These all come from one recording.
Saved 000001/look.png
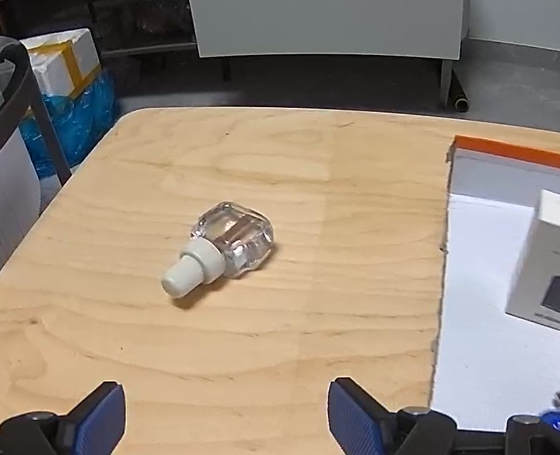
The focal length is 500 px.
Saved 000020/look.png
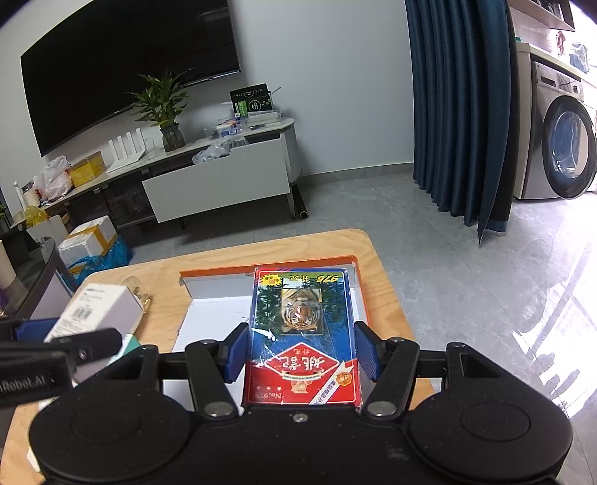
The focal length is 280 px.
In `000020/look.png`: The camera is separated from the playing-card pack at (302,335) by 0.12 metres.
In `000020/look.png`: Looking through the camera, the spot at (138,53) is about 0.93 metres away.
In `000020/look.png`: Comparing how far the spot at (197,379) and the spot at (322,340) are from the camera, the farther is the spot at (322,340).
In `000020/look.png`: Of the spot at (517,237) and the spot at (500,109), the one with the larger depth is the spot at (517,237).
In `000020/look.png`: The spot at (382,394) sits 0.06 metres from the camera.
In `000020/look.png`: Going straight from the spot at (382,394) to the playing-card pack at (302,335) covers 0.06 metres.
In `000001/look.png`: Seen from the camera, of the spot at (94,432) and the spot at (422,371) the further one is the spot at (422,371).
